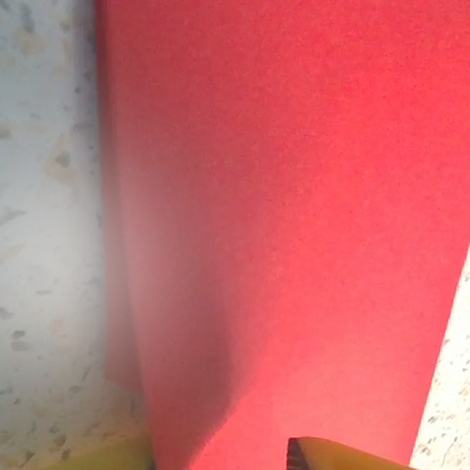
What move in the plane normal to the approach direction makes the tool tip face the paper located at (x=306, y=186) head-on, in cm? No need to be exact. Right: 1 cm, up: 4 cm
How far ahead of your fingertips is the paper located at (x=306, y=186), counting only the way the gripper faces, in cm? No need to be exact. 2 cm
